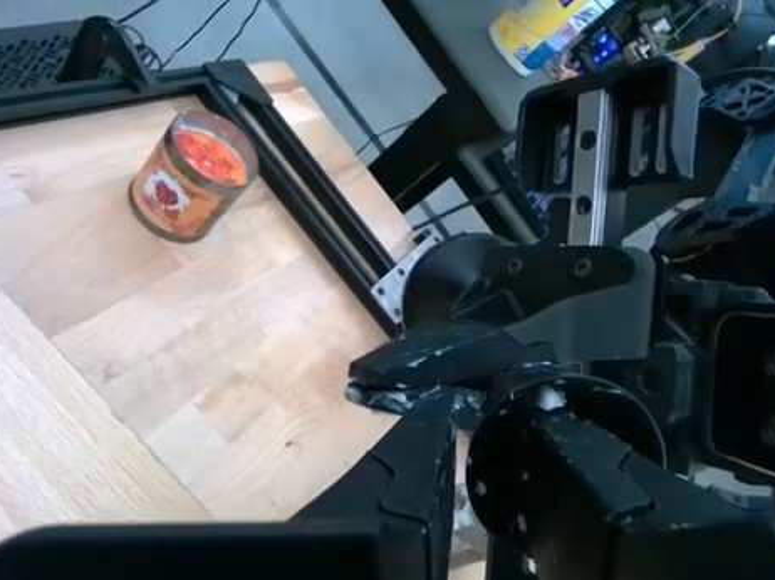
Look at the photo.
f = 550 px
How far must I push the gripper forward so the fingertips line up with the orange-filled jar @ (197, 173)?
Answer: 334mm.
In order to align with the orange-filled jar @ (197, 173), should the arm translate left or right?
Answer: Left.
